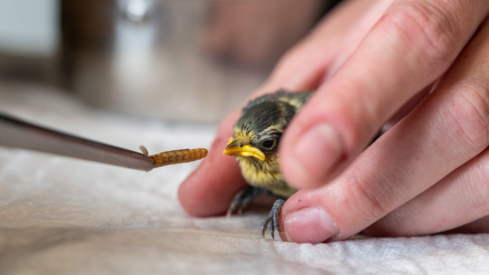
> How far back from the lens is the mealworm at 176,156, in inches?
About 6.5 in
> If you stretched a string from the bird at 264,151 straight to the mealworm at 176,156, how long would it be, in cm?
About 3.2 cm
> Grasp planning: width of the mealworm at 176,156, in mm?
About 4 mm
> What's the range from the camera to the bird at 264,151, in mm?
About 187 mm
